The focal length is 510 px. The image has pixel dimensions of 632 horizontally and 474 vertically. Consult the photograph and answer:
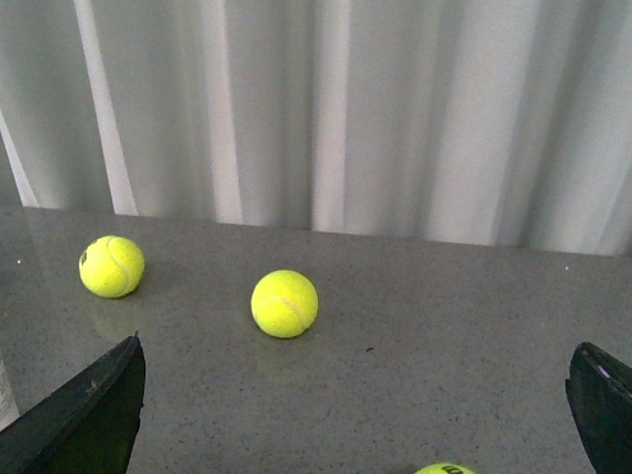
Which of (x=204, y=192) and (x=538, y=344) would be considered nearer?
(x=538, y=344)

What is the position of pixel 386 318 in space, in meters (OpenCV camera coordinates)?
(0.075, 0.088, 0.549)

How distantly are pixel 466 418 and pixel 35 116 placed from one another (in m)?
0.645

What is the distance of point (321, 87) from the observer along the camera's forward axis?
614mm

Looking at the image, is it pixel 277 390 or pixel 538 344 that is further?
pixel 538 344

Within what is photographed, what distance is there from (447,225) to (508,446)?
1.118 feet

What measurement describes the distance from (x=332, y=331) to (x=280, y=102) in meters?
0.297

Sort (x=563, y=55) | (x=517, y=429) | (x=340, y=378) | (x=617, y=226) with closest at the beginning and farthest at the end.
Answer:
(x=517, y=429), (x=340, y=378), (x=563, y=55), (x=617, y=226)

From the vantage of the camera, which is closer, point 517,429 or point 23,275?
point 517,429

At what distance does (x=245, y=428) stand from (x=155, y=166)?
0.419 m

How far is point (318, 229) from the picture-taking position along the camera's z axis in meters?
0.723

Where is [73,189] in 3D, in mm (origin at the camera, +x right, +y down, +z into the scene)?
(-365, -71, 755)

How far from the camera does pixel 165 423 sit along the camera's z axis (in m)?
0.423

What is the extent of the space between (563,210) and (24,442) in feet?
2.337

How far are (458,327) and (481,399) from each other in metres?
0.098

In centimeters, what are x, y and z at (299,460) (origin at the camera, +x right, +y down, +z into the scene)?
(-1.3, 17.5, 39.6)

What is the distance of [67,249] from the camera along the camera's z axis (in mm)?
650

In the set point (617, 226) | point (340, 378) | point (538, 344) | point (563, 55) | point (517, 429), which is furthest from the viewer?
point (617, 226)

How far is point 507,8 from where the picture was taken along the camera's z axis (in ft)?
1.786

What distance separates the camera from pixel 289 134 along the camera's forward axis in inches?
26.34

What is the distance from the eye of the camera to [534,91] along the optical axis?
0.601m

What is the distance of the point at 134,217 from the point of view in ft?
2.389

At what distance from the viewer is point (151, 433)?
1.359ft
